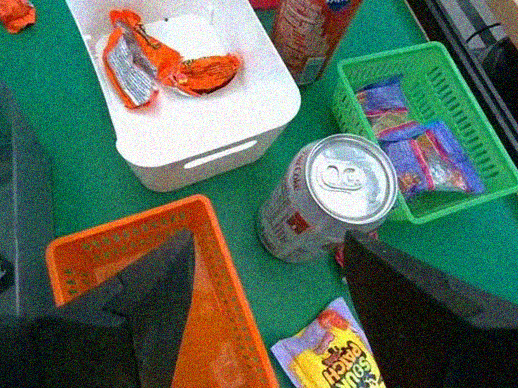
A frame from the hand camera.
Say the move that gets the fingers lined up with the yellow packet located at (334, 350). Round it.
6 centimetres to the right, then 14 centimetres down
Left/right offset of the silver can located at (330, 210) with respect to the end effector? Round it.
4 centimetres to the right
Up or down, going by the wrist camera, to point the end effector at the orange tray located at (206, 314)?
Down
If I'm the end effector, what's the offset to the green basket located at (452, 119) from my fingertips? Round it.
19 centimetres to the right, then 1 centimetre up, then 24 centimetres forward
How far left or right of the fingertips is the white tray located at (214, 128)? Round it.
3 centimetres to the left
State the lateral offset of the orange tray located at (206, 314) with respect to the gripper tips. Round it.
3 centimetres to the left
